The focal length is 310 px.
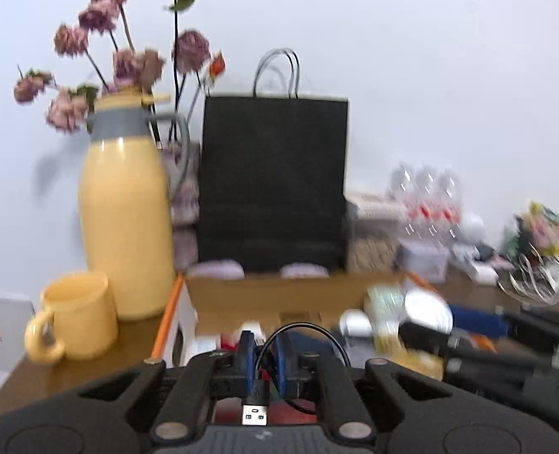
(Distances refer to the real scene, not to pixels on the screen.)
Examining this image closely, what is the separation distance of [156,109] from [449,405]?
0.596 meters

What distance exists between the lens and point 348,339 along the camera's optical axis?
1.007 feet

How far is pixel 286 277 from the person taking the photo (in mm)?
409

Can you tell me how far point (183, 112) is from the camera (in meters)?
0.581

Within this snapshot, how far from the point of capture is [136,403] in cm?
6.2

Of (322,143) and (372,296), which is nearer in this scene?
(372,296)

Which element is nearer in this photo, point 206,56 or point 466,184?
point 206,56

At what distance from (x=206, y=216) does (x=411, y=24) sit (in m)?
0.638

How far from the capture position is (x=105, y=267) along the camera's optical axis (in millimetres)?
372

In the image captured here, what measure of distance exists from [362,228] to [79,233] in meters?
0.635

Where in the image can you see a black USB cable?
(254, 410)

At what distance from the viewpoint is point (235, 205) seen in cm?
54.7

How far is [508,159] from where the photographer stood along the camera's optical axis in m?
0.666

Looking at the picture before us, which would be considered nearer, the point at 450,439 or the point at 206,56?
the point at 450,439

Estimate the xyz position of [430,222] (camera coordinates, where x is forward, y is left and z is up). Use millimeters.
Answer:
(639, -335, 18)

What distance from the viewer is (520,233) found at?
0.669m

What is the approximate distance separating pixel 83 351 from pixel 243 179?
373mm

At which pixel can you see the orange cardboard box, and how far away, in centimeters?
(168,315), 28.9 centimeters

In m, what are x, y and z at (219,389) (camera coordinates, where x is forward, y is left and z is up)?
(0.086, 0.018, -0.050)
